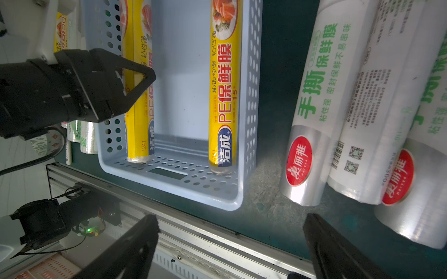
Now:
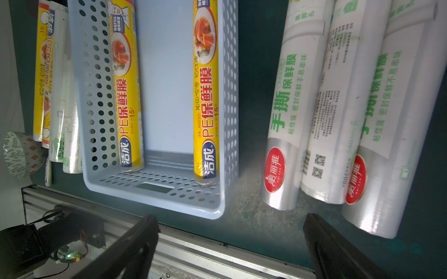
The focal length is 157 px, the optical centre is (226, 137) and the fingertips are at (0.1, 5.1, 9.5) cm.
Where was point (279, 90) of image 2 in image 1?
[311, 69]
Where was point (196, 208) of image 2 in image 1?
[211, 197]
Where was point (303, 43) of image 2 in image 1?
[347, 10]
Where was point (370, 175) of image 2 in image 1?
[418, 174]
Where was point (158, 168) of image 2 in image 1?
[172, 153]
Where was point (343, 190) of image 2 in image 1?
[382, 190]
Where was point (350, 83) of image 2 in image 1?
[407, 60]
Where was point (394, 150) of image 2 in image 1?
out of view
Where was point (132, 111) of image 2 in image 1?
[145, 93]
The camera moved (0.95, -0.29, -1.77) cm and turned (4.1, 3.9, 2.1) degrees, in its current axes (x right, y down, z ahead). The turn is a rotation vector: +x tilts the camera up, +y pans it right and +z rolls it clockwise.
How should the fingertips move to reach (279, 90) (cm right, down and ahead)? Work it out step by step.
Same point in image 1: (311, 69)
Lens distortion: small, but non-square pixels can throw off triangulation
Depth ~ 18.5 cm
Right of the camera ~ 6.2 cm
Down from the camera ~ -5.2 cm
Offset = (right, down, depth) - fingertips = (6.2, -5.2, 18.5) - (0.1, 5.1, 9.5) = (6.1, -10.3, 9.0) cm
Between the fingers? no
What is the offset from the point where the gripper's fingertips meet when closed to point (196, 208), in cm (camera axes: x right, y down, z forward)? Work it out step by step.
Same point in image 1: (211, 197)
Lens distortion: small
Without the rotation = (211, 197) rotated by (-4.1, -3.9, -2.1) degrees = (202, 212)
Shift in x = 202 - 196 = 6 px, too small to triangulate
Depth ~ 18.4 cm
Right of the camera ~ -3.4 cm
Down from the camera ~ 7.8 cm
Offset = (right, down, depth) - fingertips = (-3.4, 7.8, 18.4) - (0.1, 5.1, 9.5) = (-3.5, 2.7, 8.9) cm
Between the fingers? no
